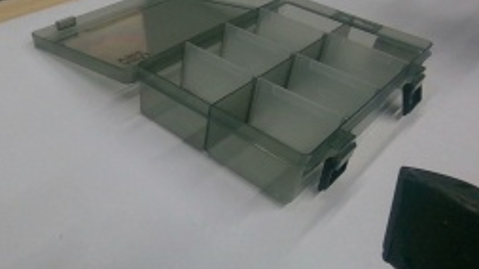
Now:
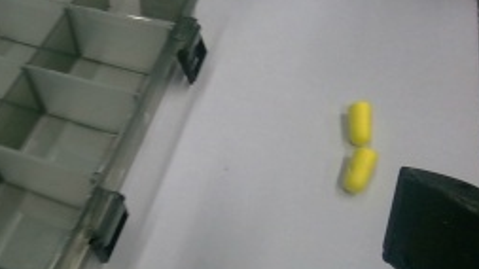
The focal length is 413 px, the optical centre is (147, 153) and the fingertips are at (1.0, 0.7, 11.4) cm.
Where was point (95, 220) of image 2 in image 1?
[338, 145]
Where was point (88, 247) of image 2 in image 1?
[322, 164]
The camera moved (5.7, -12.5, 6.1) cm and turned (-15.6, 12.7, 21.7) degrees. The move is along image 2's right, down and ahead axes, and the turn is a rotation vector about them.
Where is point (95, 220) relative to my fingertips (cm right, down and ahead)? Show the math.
In image 1: (338, 145)
Lens distortion: small
Without the rotation = (338, 145) rotated by (15.6, -12.7, -21.7) degrees = (208, -18)
Shift in y = -18 - 220 = -238 px
Pixels from centre = -18 - 153 = -171 px
Depth = (focal length × move down - pixels from centre × move ahead) / shift = (413 × (-12.5) - (-171) × 6.1) / (-238) = (-5162.5 - (-1043.1)) / (-238) = -4119.4 / (-238) = 17.3 cm
Right of the camera = (x - centre x) × depth / focal length = (95 - 147) × 17.3 / 413 = -2.2 cm
Down from the camera = (y - centre y) × depth / focal length = (220 - 153) × 17.3 / 413 = 2.8 cm
From the fingertips = (right, down, depth) - fingertips = (-2.2, 2.8, 17.3) - (1.0, 0.7, 11.4) = (-3.2, 2.1, 5.9) cm
Would the fingertips close on that exact spot? no
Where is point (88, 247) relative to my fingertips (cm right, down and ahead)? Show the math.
In image 1: (322, 164)
Lens distortion: small
Without the rotation = (322, 164) rotated by (15.6, -12.7, -21.7) degrees = (200, 6)
Shift in y = 6 - 247 = -241 px
Pixels from centre = 6 - 153 = -147 px
Depth = (focal length × move down - pixels from centre × move ahead) / shift = (413 × (-12.5) - (-147) × 6.1) / (-241) = (-5162.5 - (-896.7)) / (-241) = -4265.8 / (-241) = 17.7 cm
Right of the camera = (x - centre x) × depth / focal length = (88 - 147) × 17.7 / 413 = -2.5 cm
Down from the camera = (y - centre y) × depth / focal length = (247 - 153) × 17.7 / 413 = 4.0 cm
From the fingertips = (right, down, depth) - fingertips = (-2.5, 4.0, 17.7) - (1.0, 0.7, 11.4) = (-3.5, 3.3, 6.3) cm
Would the fingertips close on that exact spot? no
